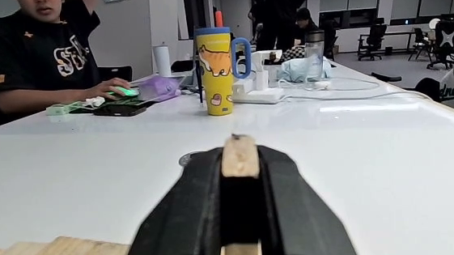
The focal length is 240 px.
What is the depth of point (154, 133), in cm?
48.9
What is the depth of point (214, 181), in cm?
7.2
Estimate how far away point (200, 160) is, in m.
0.081
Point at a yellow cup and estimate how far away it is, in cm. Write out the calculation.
Position in the image: (215, 48)
Endpoints: (220, 28), (232, 102)
Size in the image = sqrt((232 - 220)^2 + (102 - 28)^2) = 75 px
Physical size ≈ 16.6 cm
Depth = focal length * physical size / size in the image = 240 * 16.6 / 75 = 53.1 cm
